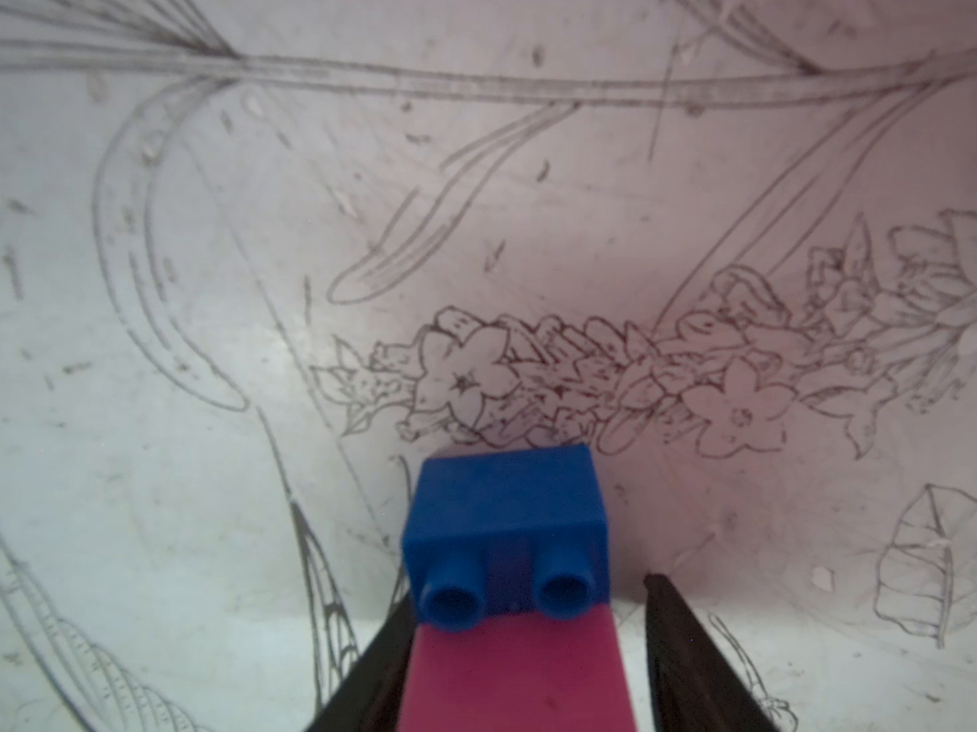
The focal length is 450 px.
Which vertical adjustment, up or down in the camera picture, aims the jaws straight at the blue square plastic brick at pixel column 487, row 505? up
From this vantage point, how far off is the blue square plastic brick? about 73 millimeters
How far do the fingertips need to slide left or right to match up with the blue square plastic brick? left 9 millimeters
